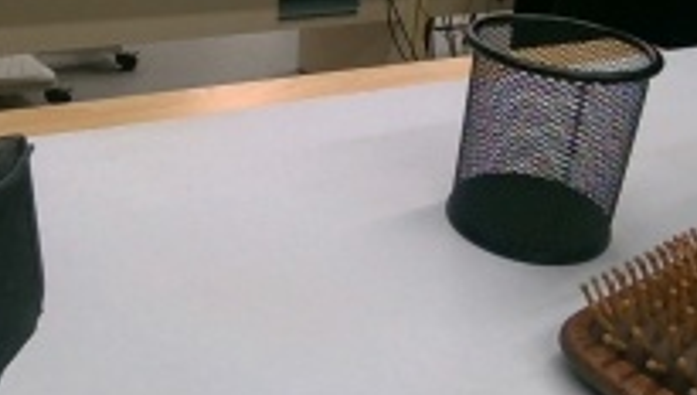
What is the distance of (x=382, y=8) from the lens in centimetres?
176.3

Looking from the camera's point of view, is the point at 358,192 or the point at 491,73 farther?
the point at 358,192

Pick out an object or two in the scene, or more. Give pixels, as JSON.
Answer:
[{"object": "black mesh cup", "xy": [549, 134]}]

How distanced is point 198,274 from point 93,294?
45 millimetres

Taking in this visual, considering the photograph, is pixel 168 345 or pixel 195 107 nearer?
pixel 168 345

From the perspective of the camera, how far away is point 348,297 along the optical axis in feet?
1.06

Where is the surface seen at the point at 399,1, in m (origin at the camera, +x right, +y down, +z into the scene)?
(0.123, -0.479, 1.774)

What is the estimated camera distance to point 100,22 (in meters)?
1.45

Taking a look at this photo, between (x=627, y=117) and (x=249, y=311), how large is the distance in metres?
0.18

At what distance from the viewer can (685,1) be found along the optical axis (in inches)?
63.62

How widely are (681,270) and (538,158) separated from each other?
0.239ft

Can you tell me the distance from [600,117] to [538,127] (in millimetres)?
26

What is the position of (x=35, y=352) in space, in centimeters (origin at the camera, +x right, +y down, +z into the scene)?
(-11.7, 5.7, 27.6)

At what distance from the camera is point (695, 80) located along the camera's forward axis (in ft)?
2.05

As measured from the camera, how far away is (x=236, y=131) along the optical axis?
1.529ft

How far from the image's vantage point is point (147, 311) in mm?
303

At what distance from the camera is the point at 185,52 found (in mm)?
2408

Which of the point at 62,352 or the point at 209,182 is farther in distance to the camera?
the point at 209,182
